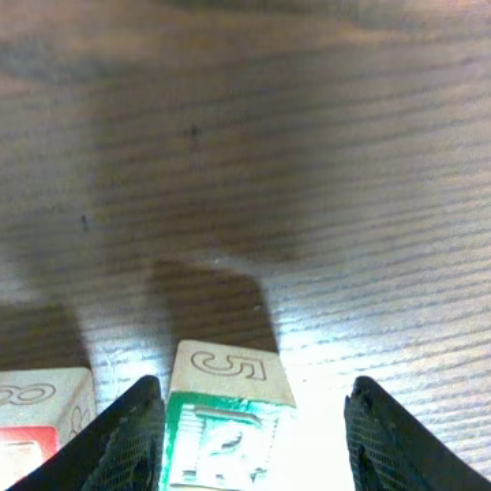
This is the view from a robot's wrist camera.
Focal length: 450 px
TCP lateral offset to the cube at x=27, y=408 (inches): left: 2
